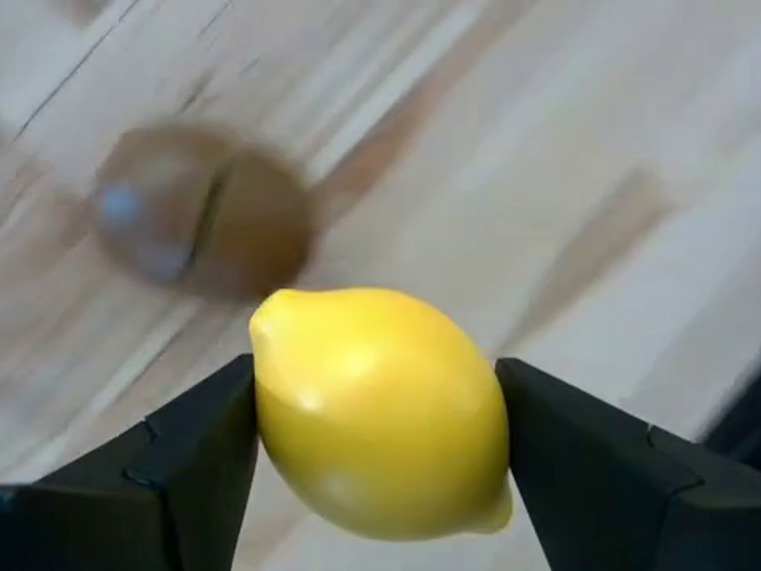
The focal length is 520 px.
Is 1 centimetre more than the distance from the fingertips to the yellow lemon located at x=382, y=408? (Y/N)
N

